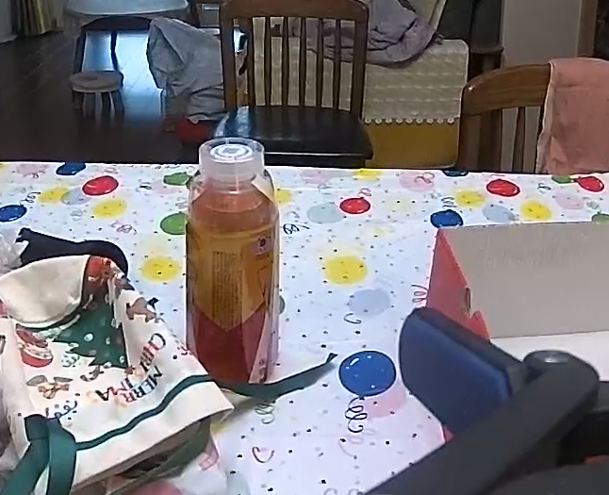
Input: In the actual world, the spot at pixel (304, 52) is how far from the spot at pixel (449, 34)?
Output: 519mm
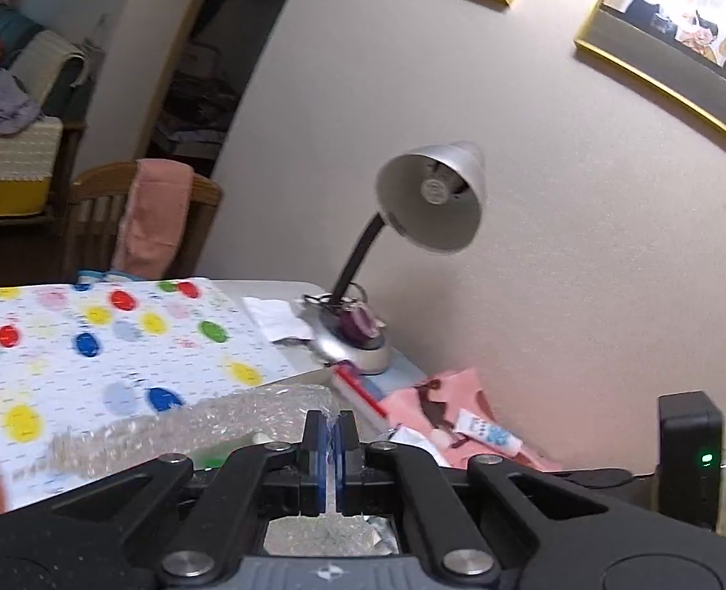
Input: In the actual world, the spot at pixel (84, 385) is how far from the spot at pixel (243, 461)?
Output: 491mm
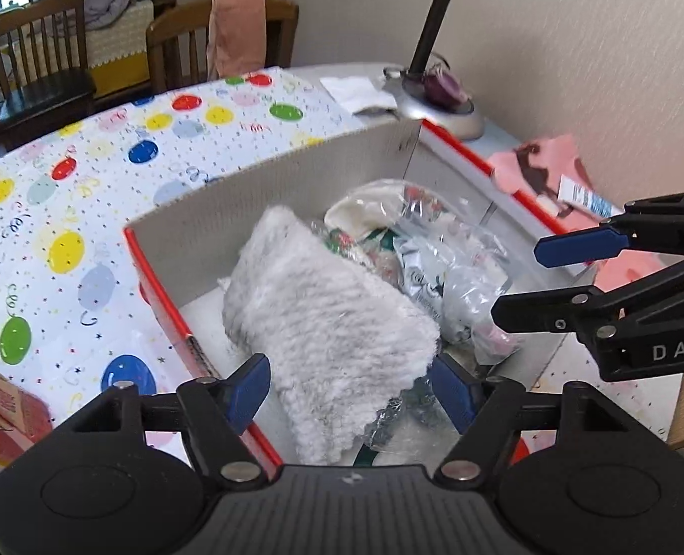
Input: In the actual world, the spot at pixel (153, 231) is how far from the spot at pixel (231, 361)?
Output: 113mm
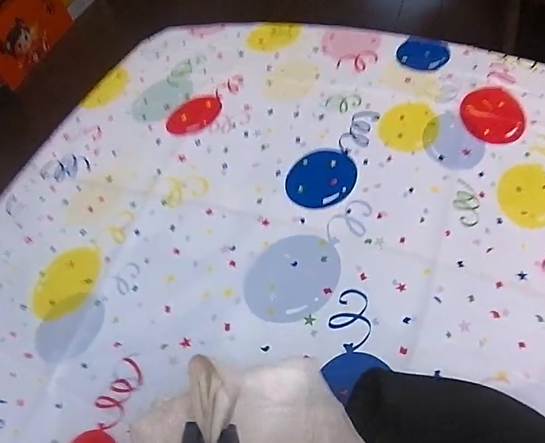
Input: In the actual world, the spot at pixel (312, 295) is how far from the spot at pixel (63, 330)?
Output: 137mm
